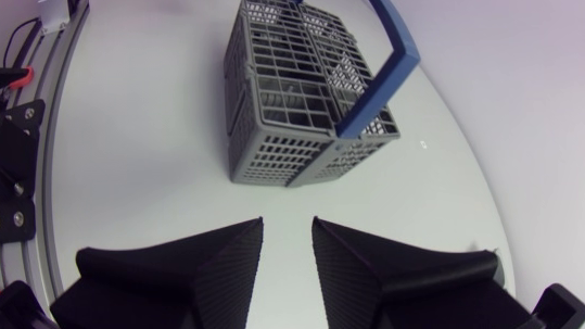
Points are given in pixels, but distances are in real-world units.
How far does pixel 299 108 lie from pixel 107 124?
229 mm

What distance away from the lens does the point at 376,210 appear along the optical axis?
0.334 m

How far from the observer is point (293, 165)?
0.240 meters

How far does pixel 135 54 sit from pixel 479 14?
2.731 ft

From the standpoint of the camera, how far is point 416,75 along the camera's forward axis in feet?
2.034

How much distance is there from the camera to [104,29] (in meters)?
0.283

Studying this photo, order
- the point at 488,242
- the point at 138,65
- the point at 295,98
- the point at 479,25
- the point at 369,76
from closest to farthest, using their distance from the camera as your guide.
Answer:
1. the point at 295,98
2. the point at 369,76
3. the point at 138,65
4. the point at 488,242
5. the point at 479,25

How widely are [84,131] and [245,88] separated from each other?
0.211 metres

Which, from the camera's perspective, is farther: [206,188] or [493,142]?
[493,142]

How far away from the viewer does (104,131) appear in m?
0.228

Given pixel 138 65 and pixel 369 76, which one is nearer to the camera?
pixel 369 76

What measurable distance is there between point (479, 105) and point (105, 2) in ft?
3.157

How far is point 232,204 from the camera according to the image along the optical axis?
0.259m

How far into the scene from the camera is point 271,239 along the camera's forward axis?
259mm

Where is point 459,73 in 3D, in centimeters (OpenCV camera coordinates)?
(49.9, -26.8, 57.6)

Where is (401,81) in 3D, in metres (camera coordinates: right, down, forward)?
(0.070, -0.053, 0.143)

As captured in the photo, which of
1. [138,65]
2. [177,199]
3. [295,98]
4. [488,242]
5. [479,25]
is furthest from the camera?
[479,25]

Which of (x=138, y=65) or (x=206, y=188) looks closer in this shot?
(x=206, y=188)

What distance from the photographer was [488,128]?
53.5 cm

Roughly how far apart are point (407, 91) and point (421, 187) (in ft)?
0.874

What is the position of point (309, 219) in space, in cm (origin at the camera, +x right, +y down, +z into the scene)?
(2.1, 6.6, 28.7)

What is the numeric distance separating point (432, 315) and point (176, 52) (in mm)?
404

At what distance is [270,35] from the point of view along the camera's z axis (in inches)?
8.95
